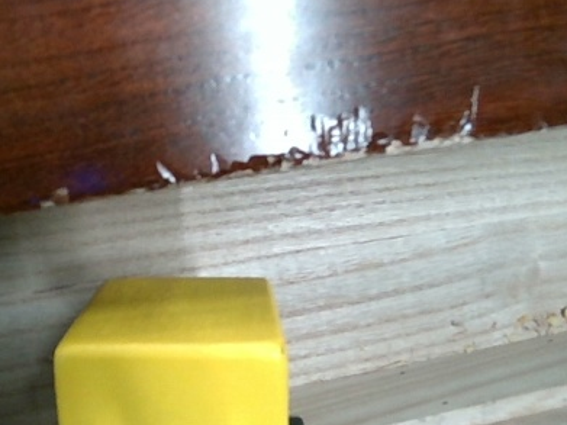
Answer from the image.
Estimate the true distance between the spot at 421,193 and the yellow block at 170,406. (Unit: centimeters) About 13.8 cm.
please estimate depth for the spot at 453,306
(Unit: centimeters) About 22.9 cm.
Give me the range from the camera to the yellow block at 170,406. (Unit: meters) About 0.114 m.
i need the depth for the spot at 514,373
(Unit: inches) About 8.5 in.
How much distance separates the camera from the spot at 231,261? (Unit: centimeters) About 20.1 cm.
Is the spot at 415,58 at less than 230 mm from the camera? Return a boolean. True
